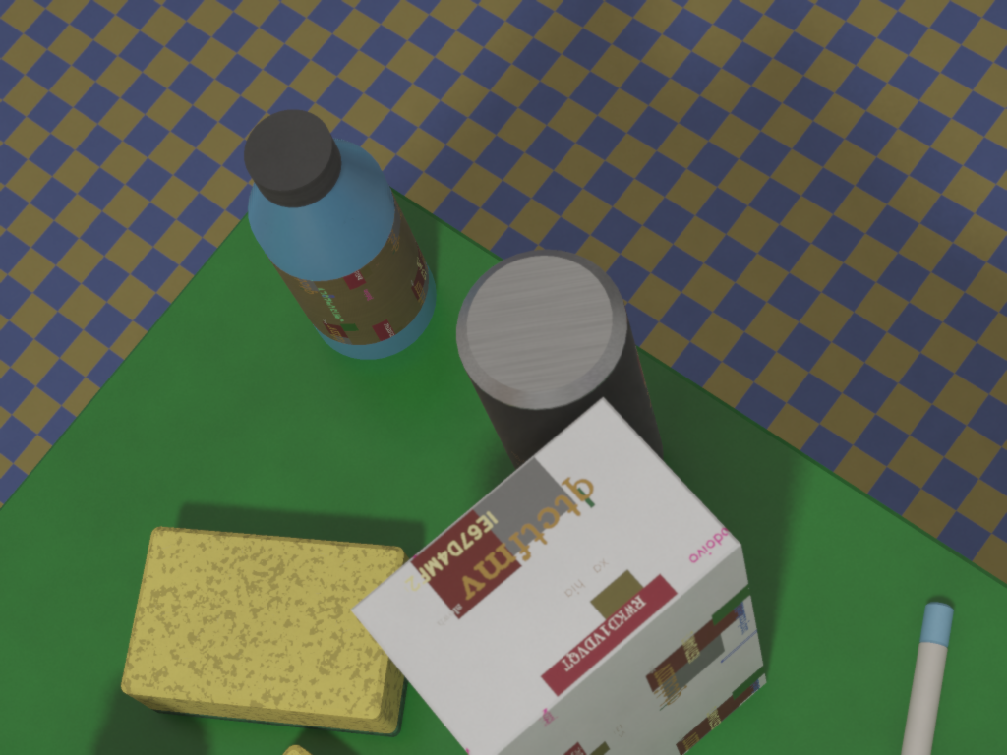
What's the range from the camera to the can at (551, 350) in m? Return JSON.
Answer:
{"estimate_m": 0.587}
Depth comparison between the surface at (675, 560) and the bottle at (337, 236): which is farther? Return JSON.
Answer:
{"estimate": "bottle at (337, 236)"}
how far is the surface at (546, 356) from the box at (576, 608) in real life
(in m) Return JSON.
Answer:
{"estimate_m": 0.098}
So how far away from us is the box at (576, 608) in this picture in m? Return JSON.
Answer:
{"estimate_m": 0.516}
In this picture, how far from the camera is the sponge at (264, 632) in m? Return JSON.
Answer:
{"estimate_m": 0.673}
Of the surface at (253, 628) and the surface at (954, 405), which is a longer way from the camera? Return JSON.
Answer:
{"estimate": "surface at (954, 405)"}
